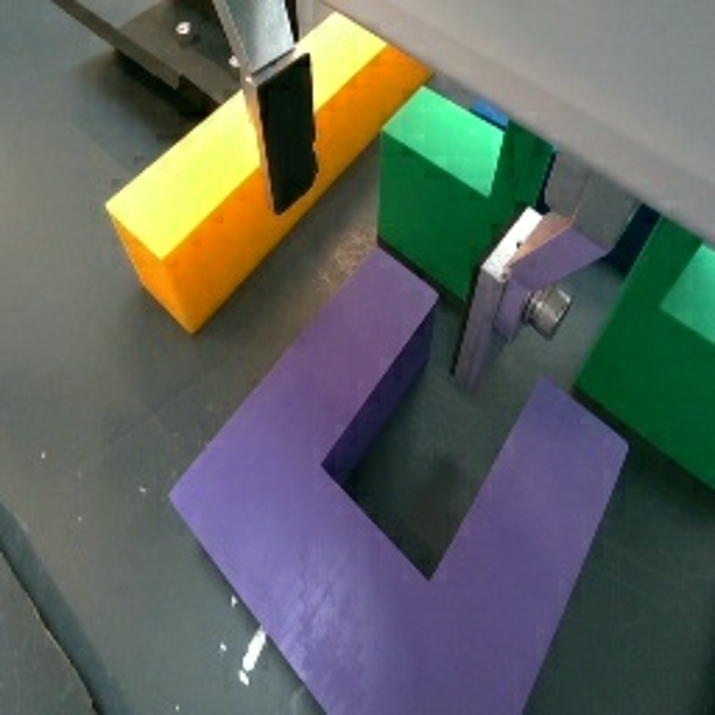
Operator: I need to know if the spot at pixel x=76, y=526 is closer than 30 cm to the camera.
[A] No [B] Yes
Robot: [B]
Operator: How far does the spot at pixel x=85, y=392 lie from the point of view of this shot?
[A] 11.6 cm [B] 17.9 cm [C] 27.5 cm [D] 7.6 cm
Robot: [B]
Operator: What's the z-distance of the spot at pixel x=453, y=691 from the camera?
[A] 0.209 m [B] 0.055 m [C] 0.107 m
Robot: [C]
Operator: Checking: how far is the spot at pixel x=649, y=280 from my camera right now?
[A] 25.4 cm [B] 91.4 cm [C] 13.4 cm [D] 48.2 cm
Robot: [C]
